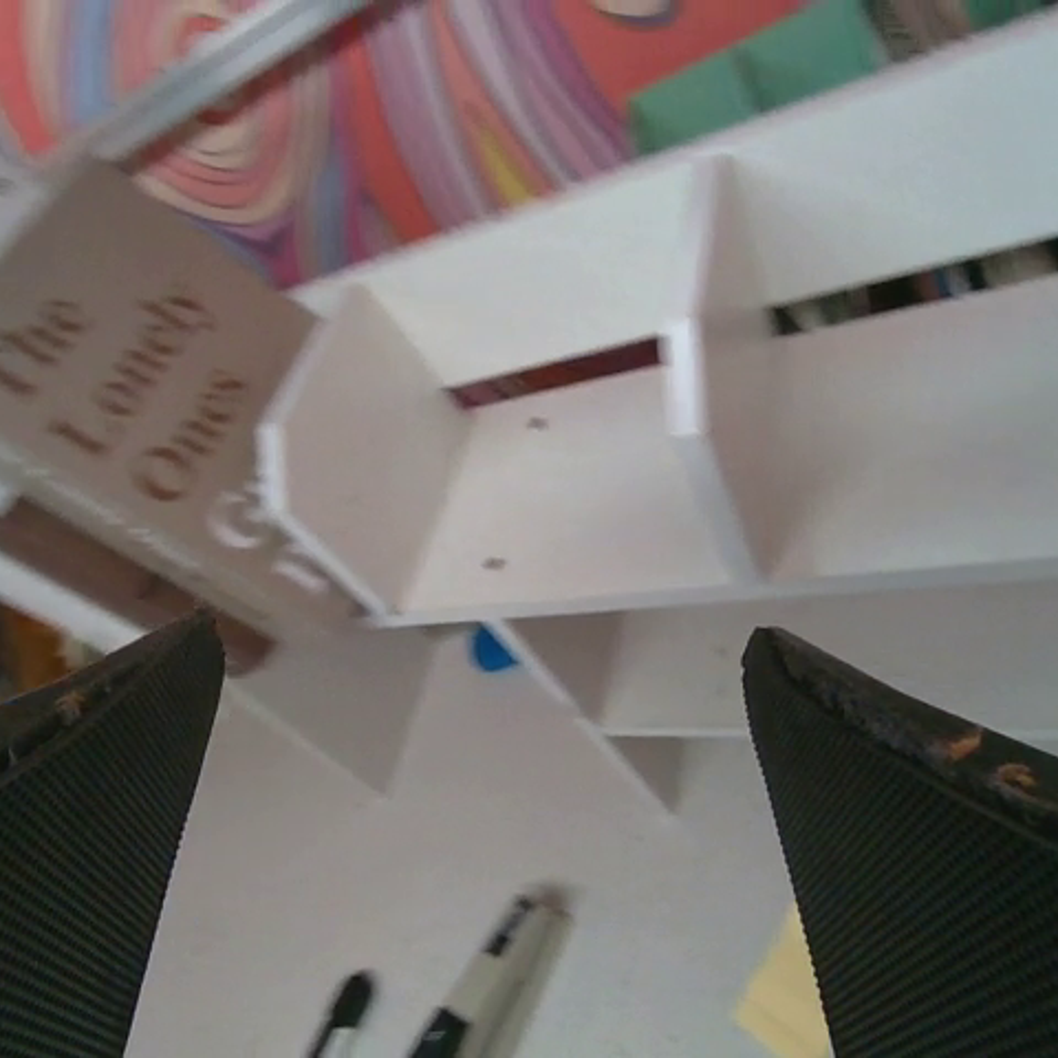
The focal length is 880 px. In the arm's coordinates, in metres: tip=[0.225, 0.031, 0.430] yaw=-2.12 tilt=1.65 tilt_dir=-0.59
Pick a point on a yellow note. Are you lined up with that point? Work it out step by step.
Yellow note: at (781, 1008)
Going straight down, the gripper lands at: (779, 970)
Error right in the image: about -0.054 m
Error up in the image: about 0.059 m (measured parallel to the ground, though from here the point appears below the landing spot)
Image right, in the arm's axes = (cos(yaw), sin(yaw)) = (cos(-2.12), sin(-2.12)) = (-0.522, -0.853)
Image up, in the arm's axes = (-sin(yaw), cos(yaw)) = (0.853, -0.522)
Move = error right * image right + error up * image up = -0.054 * (-0.522, -0.853) + 0.059 * (0.853, -0.522) = (0.079, 0.015) m
Goal = tip + move = (0.225, 0.031) + (0.079, 0.015) = (0.304, 0.046) m
Distance to move = sqrt(0.079^2 + 0.015^2) = 0.080 m
Lined up (within 0.02 m)? 0.080 >= 0.02, so no
